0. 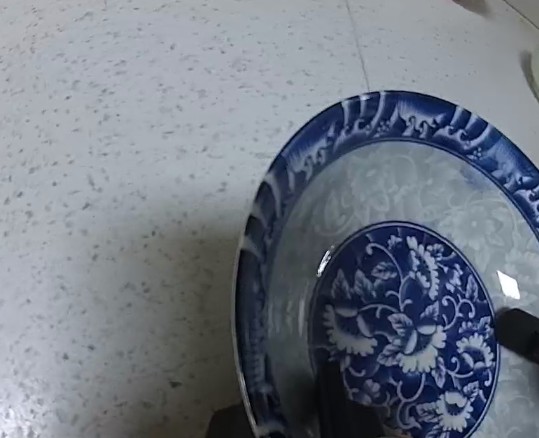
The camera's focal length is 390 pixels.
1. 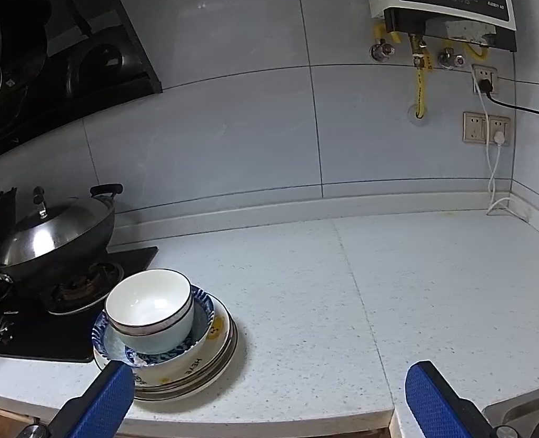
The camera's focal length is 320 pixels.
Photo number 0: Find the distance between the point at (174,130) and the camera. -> About 0.135 m.
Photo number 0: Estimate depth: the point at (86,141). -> About 0.121 m.
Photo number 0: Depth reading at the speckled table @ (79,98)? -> About 0.125 m.
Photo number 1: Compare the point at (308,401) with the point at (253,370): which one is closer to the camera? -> The point at (308,401).
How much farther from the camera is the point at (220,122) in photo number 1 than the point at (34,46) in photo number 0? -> 0.578 m.
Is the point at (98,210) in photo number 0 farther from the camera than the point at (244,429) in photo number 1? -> No.
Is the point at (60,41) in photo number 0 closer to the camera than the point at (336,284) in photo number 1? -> Yes.
